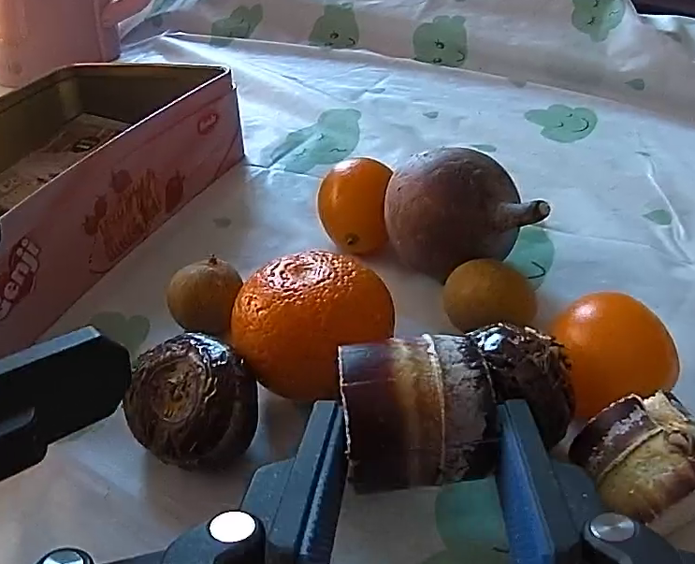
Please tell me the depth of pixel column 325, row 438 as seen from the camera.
10.4 centimetres
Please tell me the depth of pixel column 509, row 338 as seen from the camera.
12.8 centimetres
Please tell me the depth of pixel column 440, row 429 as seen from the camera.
10.7 centimetres
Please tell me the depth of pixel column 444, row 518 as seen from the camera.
13.3 centimetres
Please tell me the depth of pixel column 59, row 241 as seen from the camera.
19.6 centimetres
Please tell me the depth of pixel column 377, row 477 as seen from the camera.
11.0 centimetres
